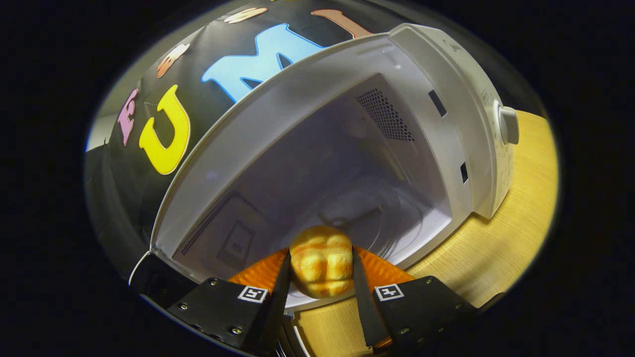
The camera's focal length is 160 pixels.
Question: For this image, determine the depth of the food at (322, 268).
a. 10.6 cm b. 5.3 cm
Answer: a

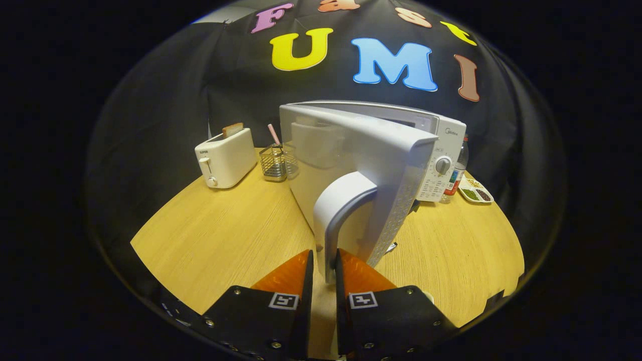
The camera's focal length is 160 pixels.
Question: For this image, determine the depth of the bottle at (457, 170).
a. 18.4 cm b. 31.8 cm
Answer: b

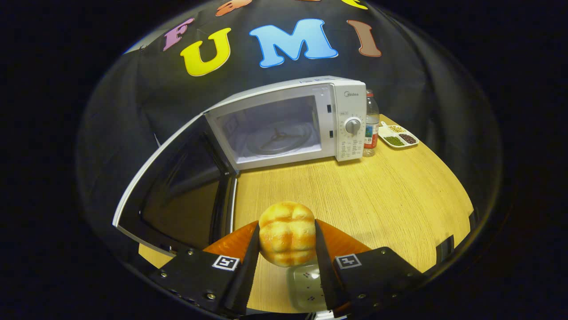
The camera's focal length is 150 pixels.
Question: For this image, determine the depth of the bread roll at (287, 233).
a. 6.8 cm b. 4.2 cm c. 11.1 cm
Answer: c

